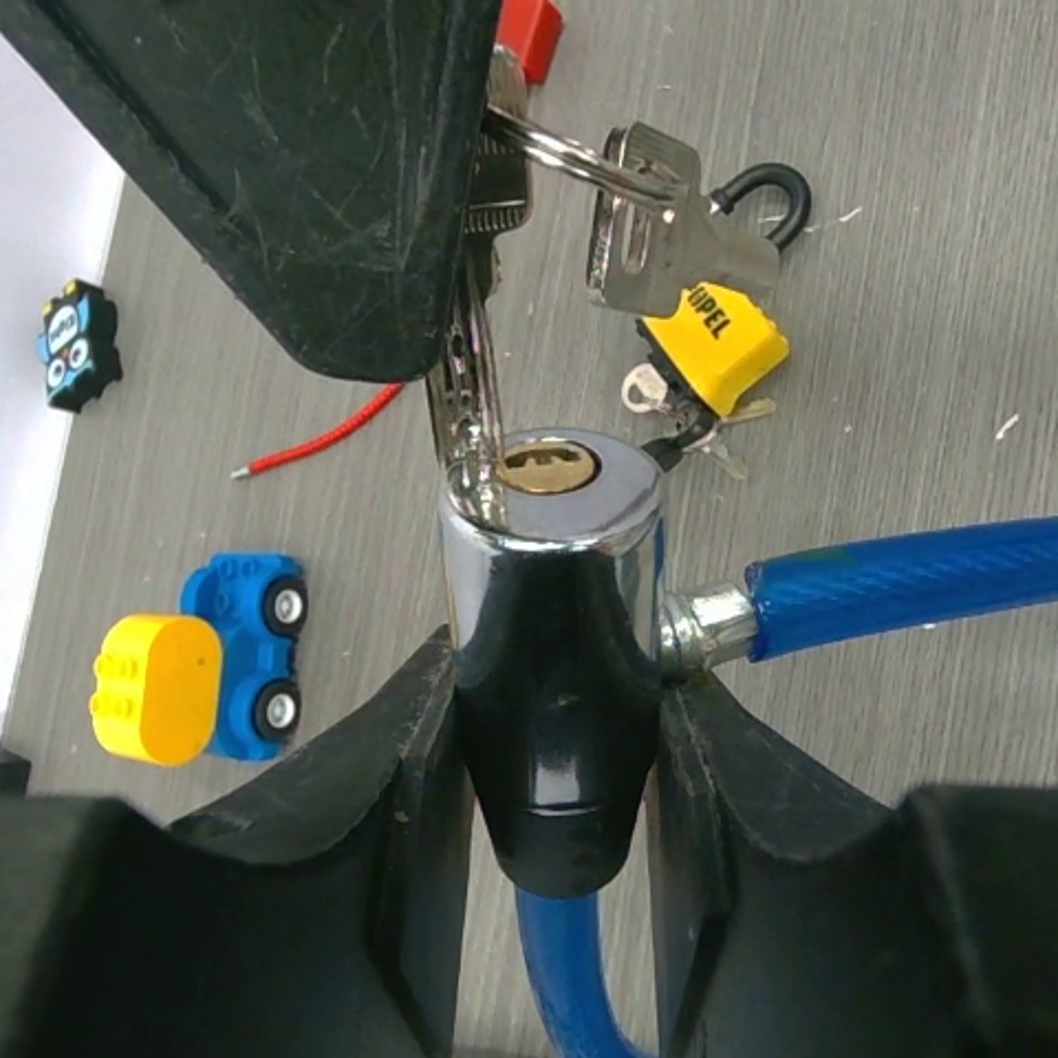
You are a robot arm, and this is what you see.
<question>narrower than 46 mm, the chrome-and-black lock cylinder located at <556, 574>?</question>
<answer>yes</answer>
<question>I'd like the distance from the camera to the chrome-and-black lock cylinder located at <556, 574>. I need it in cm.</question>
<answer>The camera is 9.3 cm from the chrome-and-black lock cylinder located at <556, 574>.</answer>
